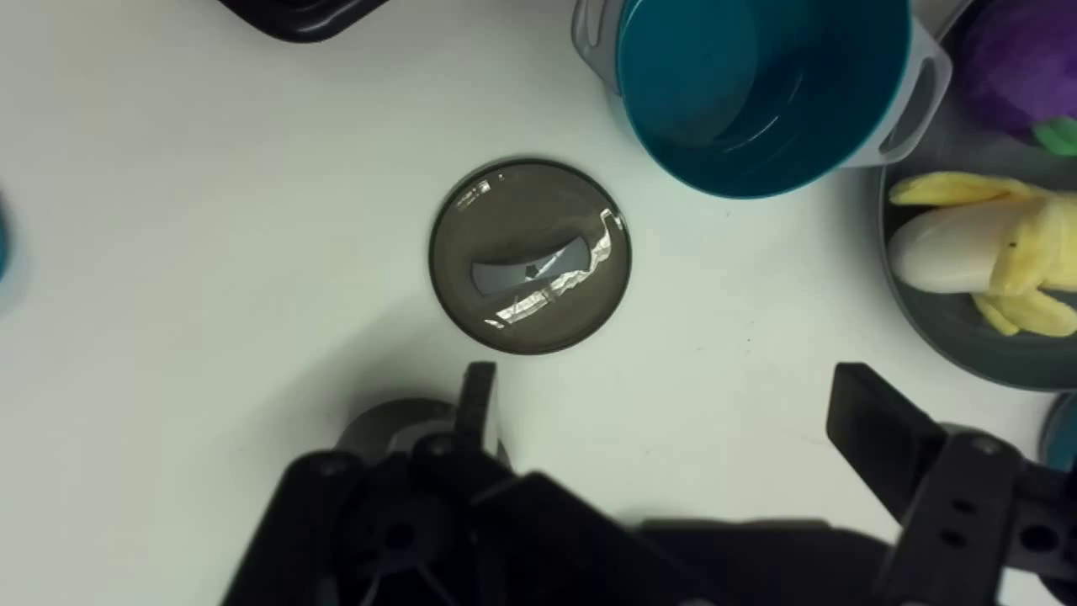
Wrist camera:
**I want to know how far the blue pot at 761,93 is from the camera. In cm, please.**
32 cm

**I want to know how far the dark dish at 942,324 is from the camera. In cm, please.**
35 cm

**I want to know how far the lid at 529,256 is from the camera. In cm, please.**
34 cm

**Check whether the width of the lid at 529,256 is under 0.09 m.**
no

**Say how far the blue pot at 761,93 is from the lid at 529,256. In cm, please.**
15 cm

